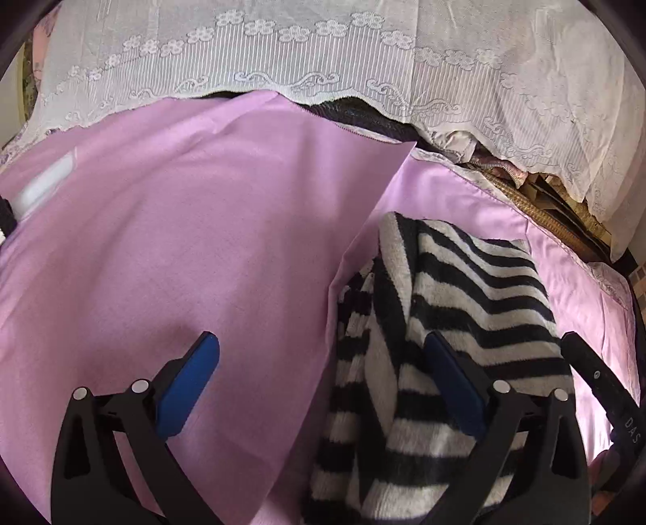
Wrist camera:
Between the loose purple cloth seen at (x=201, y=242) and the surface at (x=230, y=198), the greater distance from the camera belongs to the surface at (x=230, y=198).
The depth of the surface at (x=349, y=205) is 9 inches.
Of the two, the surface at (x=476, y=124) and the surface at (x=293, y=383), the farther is the surface at (x=476, y=124).
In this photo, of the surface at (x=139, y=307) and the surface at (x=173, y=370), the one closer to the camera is the surface at (x=173, y=370).
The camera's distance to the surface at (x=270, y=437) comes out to 4 inches.
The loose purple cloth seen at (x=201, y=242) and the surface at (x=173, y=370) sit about 4 inches from each other.
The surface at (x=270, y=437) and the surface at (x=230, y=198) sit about 7 inches from each other.
